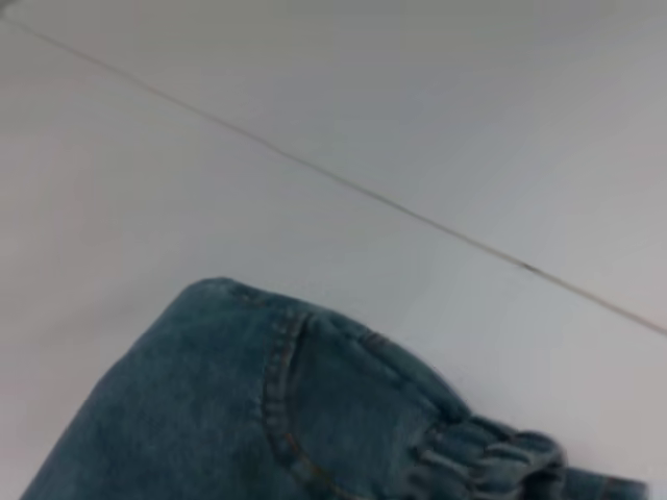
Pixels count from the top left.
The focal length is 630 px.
<question>The surface at (x=72, y=71) is it farther from camera than the surface at (x=103, y=335)? True or false?</question>
<answer>True.</answer>
<question>What is the distance between the camera and the surface at (x=208, y=264)? Measure in m.</question>
<answer>0.424 meters.</answer>
<question>How far away does the surface at (x=517, y=119) sit from the point where this was shot? Measure in m.</question>
<answer>0.554 meters.</answer>
<question>For this photo, is the surface at (x=446, y=117) or the surface at (x=28, y=289) closer to the camera?</question>
<answer>The surface at (x=28, y=289).</answer>
